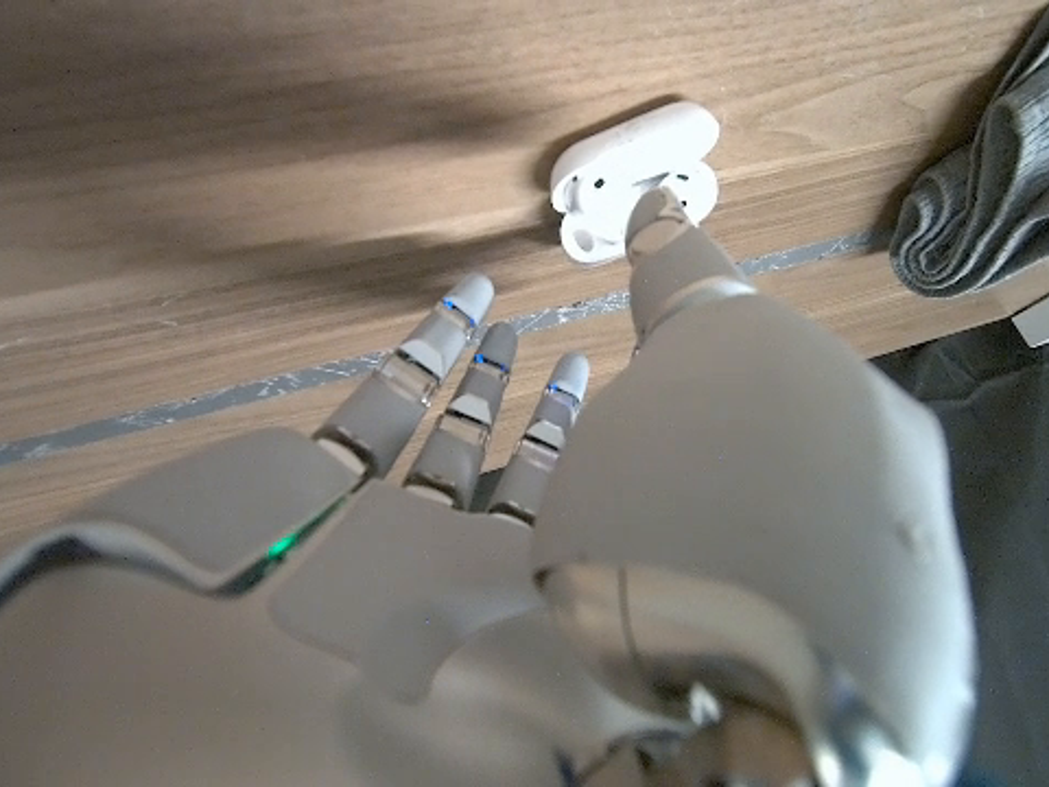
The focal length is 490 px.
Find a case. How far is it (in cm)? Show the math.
Position in the image: (628, 171)
Edges: (563, 215), (711, 149)
Span in pixels = √((711 - 563)² + (215 - 149)²) = 162 px
Real span ≈ 5.6 cm
Distance from the camera = focal length · real span / span in pixels = 490 · 5.6 / 162 = 16.9 cm
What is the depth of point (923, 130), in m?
0.226
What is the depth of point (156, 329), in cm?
18.6
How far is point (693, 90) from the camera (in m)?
0.167
